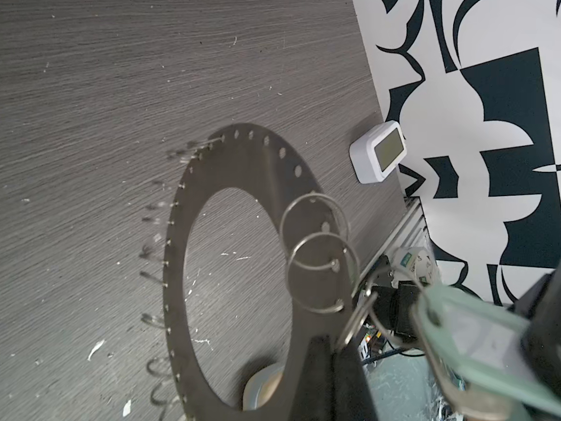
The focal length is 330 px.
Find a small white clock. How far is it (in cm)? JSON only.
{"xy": [377, 153], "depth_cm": 59.2}
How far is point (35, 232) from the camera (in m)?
0.25
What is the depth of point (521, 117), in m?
0.63
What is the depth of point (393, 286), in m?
0.57
